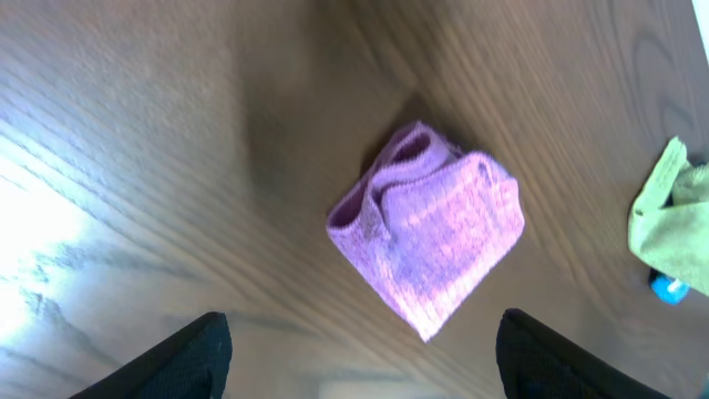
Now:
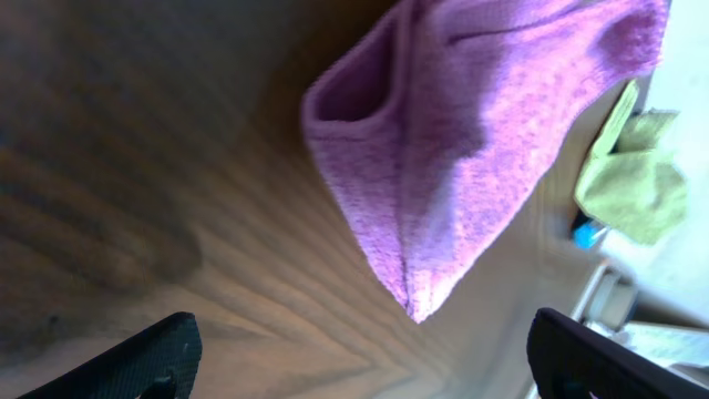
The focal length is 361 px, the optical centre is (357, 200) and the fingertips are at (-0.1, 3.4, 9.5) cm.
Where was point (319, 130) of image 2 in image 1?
[331, 232]
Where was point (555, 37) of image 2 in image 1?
[434, 181]
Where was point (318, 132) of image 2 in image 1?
[331, 233]
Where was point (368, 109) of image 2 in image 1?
[347, 223]
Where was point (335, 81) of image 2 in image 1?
[343, 207]
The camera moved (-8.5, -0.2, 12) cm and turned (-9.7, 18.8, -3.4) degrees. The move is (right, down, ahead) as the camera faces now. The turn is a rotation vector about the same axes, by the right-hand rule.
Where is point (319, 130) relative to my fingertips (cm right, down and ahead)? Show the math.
In image 1: (331, 232)
Lens distortion: small
With the camera's turn undone = (331, 232) rotated by (9.7, -18.8, 3.4) degrees = (204, 165)
Shift in x = 204 - 319 = -115 px
Pixels from centre = 204 - 357 = -153 px
Depth = (focal length · move right - pixels from centre · move ahead) / shift = (361 · (-8.5) - (-153) · 12) / (-115) = (-3068.5 - (-1836)) / (-115) = -1232.5 / (-115) = 10.7 cm
Right of the camera = (x - centre x) · depth / focal length = (319 - 357) · 10.7 / 361 = -1.1 cm
Down from the camera = (y - centre y) · depth / focal length = (130 - 200) · 10.7 / 361 = -2.1 cm
Offset = (right, down, depth) - fingertips = (-1.1, -2.1, 10.7) - (-0.1, 3.4, 9.5) = (-1.0, -5.5, 1.2) cm
Between the fingers? no
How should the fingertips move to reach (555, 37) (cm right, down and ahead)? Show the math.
In image 1: (434, 181)
Lens distortion: small
With the camera's turn undone = (434, 181) rotated by (9.7, -18.8, 3.4) degrees = (317, 120)
Shift in x = 317 - 555 = -238 px
Pixels from centre = 317 - 357 = -40 px
Depth = (focal length · move right - pixels from centre · move ahead) / shift = (361 · (-8.5) - (-40) · 12) / (-238) = (-3068.5 - (-480)) / (-238) = -2588.5 / (-238) = 10.9 cm
Right of the camera = (x - centre x) · depth / focal length = (555 - 357) · 10.9 / 361 = 6.0 cm
Down from the camera = (y - centre y) · depth / focal length = (37 - 200) · 10.9 / 361 = -4.9 cm
Offset = (right, down, depth) - fingertips = (6.0, -4.9, 10.9) - (-0.1, 3.4, 9.5) = (6.1, -8.3, 1.4) cm
Between the fingers? no
